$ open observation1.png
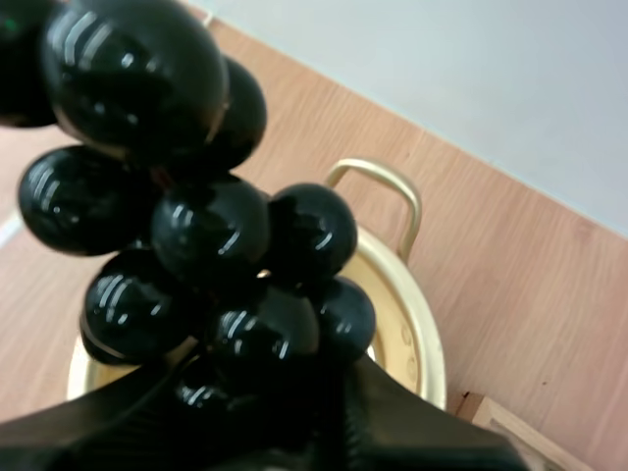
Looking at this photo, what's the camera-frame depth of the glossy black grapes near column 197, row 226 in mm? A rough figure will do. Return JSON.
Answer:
{"result_mm": 72}
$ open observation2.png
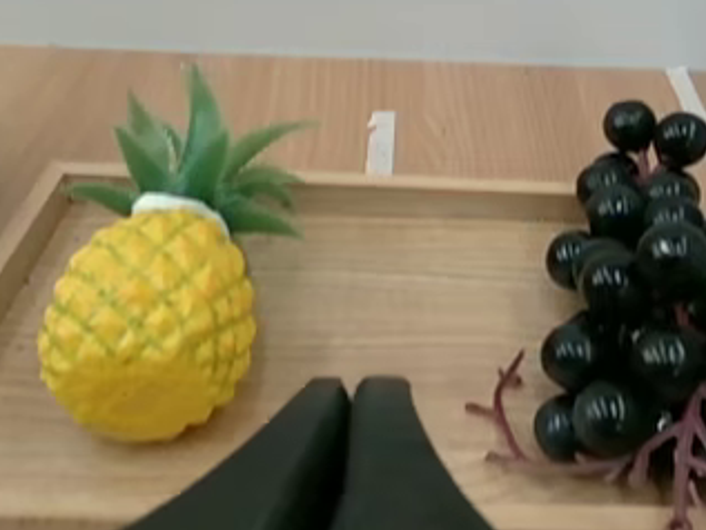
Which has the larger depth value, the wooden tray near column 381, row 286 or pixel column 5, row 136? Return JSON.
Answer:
{"result": "pixel column 5, row 136"}
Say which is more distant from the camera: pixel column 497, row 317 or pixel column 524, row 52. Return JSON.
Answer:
{"result": "pixel column 524, row 52"}
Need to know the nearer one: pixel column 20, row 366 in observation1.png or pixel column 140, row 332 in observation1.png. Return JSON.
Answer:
{"result": "pixel column 140, row 332 in observation1.png"}
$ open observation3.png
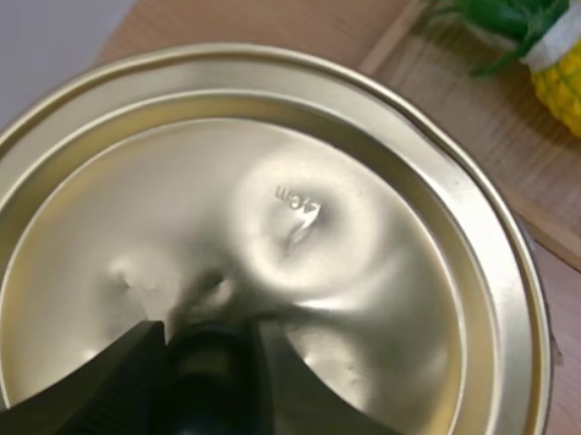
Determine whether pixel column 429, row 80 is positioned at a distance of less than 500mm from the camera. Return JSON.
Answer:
{"result": true}
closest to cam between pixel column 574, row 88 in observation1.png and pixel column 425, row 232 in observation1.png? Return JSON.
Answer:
{"result": "pixel column 574, row 88 in observation1.png"}
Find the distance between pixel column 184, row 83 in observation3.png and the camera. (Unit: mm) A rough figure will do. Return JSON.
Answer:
{"result_mm": 136}
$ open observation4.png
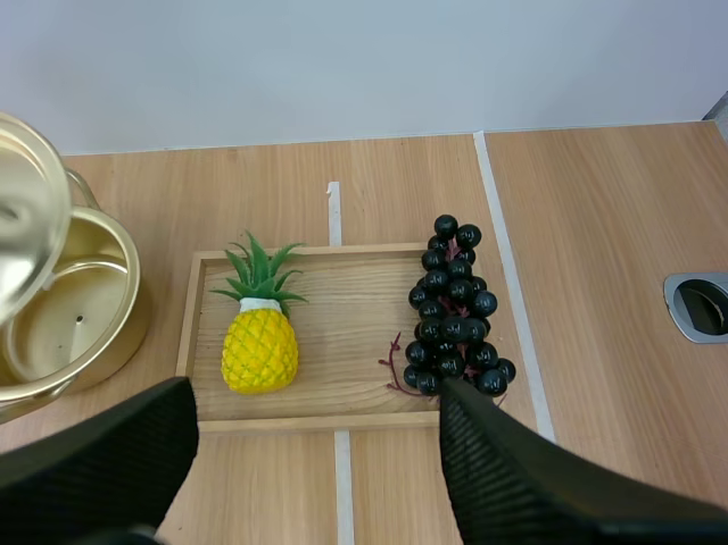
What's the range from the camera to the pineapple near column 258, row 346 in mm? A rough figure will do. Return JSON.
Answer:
{"result_mm": 319}
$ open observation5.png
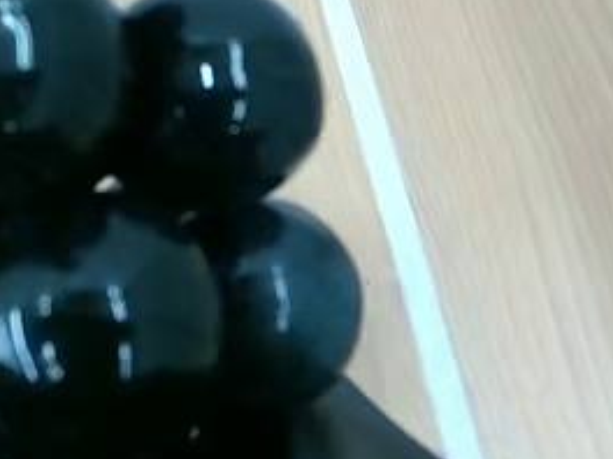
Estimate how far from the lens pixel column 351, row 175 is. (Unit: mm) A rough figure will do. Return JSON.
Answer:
{"result_mm": 351}
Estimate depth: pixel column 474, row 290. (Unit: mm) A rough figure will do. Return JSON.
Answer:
{"result_mm": 342}
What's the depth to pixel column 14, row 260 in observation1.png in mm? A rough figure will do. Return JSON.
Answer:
{"result_mm": 260}
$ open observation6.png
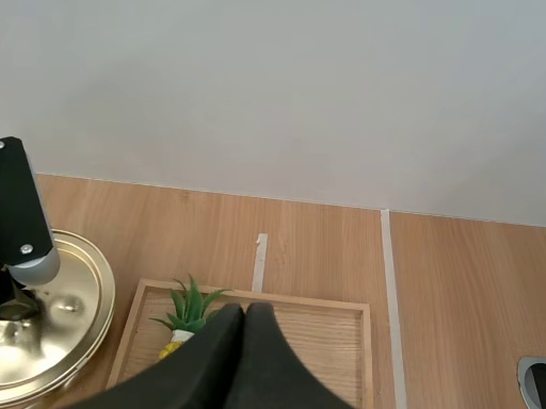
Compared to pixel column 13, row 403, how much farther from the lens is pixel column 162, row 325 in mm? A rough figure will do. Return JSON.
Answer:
{"result_mm": 111}
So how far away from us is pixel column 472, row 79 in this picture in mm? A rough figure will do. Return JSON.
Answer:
{"result_mm": 390}
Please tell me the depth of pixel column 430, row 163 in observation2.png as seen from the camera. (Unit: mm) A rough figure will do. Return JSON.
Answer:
{"result_mm": 396}
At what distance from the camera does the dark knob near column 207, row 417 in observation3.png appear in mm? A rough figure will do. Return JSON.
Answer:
{"result_mm": 103}
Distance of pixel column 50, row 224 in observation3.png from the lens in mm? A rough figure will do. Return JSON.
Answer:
{"result_mm": 143}
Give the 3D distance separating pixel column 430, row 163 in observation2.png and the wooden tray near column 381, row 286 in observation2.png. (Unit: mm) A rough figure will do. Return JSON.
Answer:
{"result_mm": 99}
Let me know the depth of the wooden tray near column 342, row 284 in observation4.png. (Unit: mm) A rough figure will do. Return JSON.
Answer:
{"result_mm": 404}
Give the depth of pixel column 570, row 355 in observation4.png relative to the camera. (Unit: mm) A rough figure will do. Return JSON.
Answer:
{"result_mm": 380}
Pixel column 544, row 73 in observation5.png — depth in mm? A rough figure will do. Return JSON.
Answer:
{"result_mm": 371}
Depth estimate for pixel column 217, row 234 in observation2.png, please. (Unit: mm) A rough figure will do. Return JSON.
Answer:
{"result_mm": 262}
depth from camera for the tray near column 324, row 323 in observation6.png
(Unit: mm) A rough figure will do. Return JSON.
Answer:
{"result_mm": 460}
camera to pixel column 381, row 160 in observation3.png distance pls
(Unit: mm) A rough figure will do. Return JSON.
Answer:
{"result_mm": 139}
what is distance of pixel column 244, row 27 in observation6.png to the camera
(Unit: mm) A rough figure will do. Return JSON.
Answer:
{"result_mm": 372}
